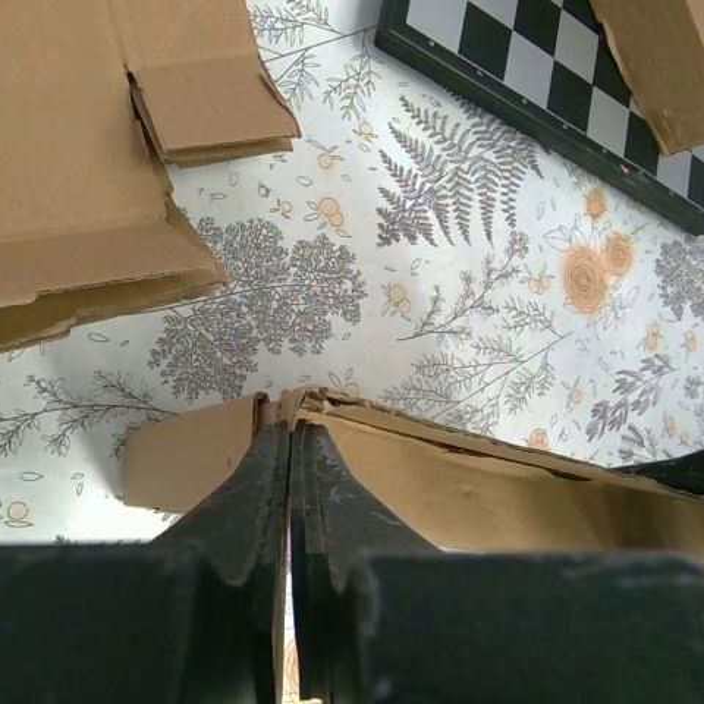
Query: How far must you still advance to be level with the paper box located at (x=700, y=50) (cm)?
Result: That'd be 30.2 cm.
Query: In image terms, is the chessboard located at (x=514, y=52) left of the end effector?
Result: No.
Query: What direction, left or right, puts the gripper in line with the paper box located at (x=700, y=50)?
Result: I'd say right.
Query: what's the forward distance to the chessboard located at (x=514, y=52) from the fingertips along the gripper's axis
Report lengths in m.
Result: Approximately 0.294 m.
